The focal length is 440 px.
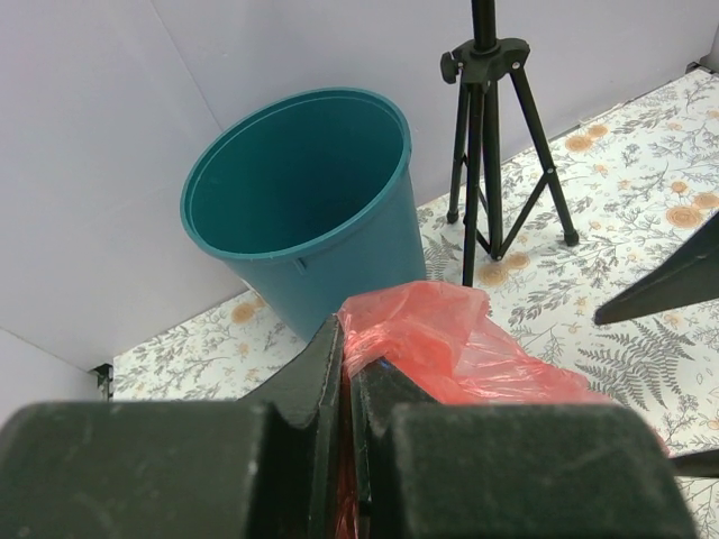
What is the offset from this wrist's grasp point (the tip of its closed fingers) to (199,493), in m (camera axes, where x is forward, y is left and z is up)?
(-0.116, 0.010, 0.001)

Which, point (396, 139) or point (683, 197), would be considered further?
point (683, 197)

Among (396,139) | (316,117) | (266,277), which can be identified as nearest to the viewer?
(266,277)

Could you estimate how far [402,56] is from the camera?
1.846 ft

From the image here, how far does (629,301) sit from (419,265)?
12.99 inches

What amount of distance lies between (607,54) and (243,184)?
1.947 ft

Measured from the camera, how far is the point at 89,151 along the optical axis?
0.505 metres

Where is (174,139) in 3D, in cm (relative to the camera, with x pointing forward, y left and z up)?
(53.2, 21.4, 16.3)

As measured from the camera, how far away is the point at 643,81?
735 mm

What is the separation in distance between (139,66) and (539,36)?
1.726ft

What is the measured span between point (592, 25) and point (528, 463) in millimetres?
784

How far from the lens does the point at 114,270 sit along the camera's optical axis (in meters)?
0.623

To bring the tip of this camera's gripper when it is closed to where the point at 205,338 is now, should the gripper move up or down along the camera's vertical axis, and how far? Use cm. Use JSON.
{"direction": "down", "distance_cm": 8.6}

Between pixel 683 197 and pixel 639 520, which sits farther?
pixel 683 197

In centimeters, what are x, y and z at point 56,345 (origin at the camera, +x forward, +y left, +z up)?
(67.8, 45.7, -11.2)

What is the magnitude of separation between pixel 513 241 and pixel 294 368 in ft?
1.973

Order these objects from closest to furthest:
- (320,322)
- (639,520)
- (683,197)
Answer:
(639,520) < (320,322) < (683,197)

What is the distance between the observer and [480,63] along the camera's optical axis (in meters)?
0.381

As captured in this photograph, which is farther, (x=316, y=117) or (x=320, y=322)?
(x=316, y=117)

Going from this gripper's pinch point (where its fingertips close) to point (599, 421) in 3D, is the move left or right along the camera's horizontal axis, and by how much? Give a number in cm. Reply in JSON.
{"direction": "right", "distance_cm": 2.0}

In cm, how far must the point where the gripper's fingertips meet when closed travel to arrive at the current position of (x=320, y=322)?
34.5

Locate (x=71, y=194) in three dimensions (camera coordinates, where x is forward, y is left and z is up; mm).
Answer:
(531, 340, 96)

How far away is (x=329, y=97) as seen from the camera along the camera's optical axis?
0.507 metres

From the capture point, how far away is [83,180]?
0.525m

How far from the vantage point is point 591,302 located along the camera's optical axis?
1.814 feet

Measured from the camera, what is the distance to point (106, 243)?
590 mm

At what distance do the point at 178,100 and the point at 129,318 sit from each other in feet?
1.184
